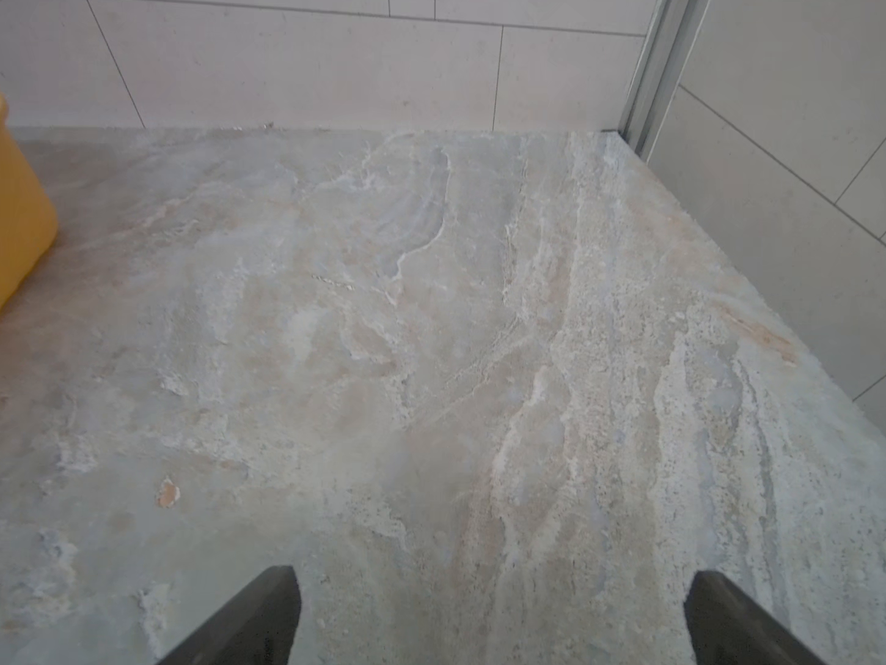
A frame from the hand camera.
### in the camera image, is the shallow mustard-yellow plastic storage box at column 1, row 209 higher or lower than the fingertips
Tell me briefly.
In the camera image, the shallow mustard-yellow plastic storage box at column 1, row 209 appears higher than the fingertips.

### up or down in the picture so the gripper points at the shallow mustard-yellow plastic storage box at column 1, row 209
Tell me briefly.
Up.

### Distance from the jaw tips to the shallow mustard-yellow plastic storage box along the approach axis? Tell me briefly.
Looks like 5.9 inches.

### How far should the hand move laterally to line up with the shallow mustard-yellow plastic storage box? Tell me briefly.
I'd say 9.7 inches to the left.

